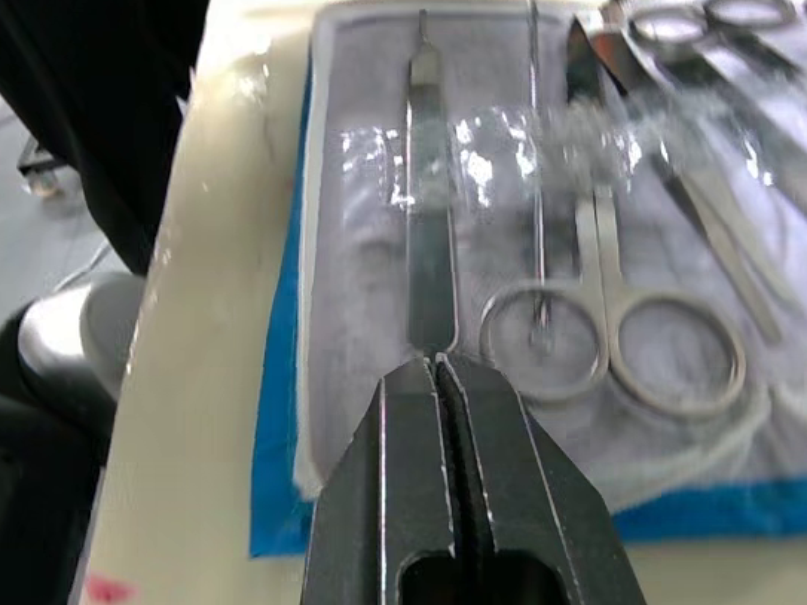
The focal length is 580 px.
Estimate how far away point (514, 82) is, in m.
0.15
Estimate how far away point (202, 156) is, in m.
0.18
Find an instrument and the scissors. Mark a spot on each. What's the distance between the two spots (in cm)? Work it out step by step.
Instrument: pixel (430, 272), depth ≈ 11.6 cm
Scissors: pixel (602, 295), depth ≈ 11.0 cm
Gap across the image ≈ 3.3 cm
Depth gap = 11.6 − 11.0 = 0.6 cm
Total distance = √(gap across the image² + depth gap²) = √(3.3² + 0.6²) = 3.4 cm
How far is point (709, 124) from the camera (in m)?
0.13
